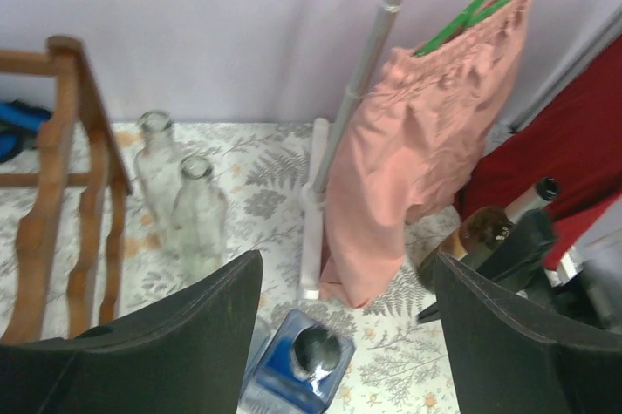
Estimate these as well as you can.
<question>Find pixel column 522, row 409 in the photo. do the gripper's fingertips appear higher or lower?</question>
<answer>Higher.</answer>
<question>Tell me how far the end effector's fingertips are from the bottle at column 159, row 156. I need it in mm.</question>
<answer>329 mm.</answer>
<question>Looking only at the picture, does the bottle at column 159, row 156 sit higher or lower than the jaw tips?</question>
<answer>Higher.</answer>
